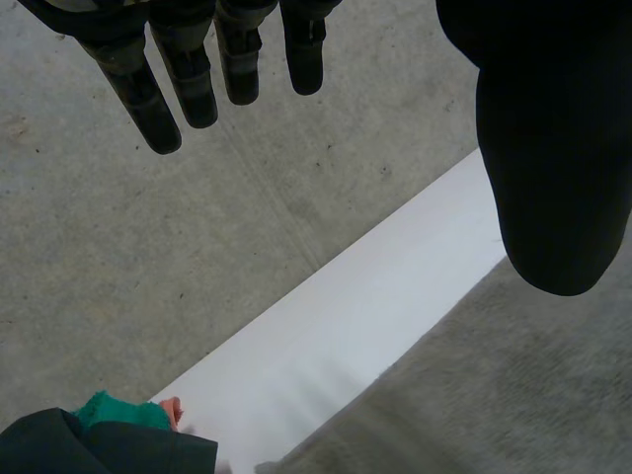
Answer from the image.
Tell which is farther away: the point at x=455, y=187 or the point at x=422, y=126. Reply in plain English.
The point at x=422, y=126 lies farther out.
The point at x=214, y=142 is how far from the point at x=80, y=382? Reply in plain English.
About 40.0 cm, straight-line.
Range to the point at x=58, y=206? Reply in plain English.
It's 52.8 cm away.
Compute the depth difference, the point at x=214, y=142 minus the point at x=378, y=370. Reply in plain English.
The point at x=214, y=142 is 27.3 cm farther back.
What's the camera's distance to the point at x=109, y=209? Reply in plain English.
About 55.2 cm.
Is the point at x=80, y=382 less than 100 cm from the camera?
yes
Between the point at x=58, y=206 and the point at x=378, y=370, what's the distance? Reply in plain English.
Somewhere around 47.9 cm.
